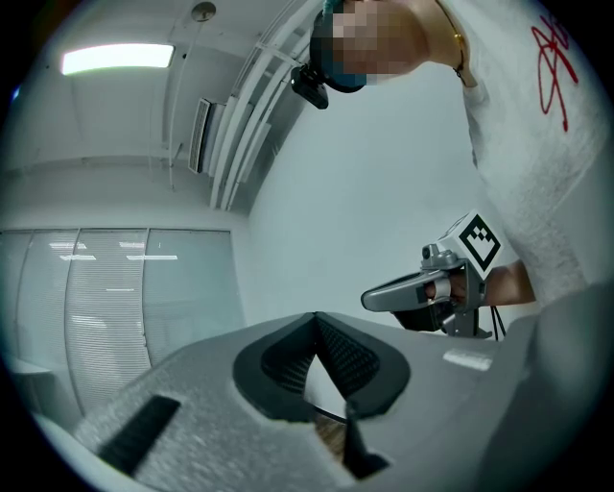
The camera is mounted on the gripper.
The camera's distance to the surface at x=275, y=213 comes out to 1.52 m.
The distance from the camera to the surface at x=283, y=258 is 1.36 m.
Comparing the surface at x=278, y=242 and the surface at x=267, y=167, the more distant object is the surface at x=267, y=167.
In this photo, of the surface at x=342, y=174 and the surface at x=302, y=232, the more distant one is the surface at x=302, y=232.
